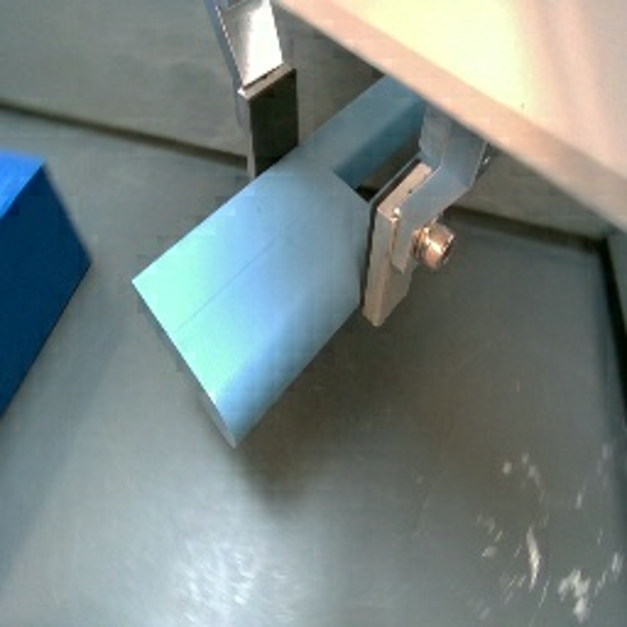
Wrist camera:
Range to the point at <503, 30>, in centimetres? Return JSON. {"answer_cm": 6.0}
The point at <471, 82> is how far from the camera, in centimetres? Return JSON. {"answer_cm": 6.5}
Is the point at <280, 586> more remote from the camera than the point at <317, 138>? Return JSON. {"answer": false}
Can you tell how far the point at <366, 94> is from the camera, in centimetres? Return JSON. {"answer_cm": 17.9}
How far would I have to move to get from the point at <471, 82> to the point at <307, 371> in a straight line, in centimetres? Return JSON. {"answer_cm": 12.6}
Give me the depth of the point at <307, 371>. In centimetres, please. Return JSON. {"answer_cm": 17.7}
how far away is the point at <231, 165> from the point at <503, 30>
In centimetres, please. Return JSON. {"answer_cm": 20.8}
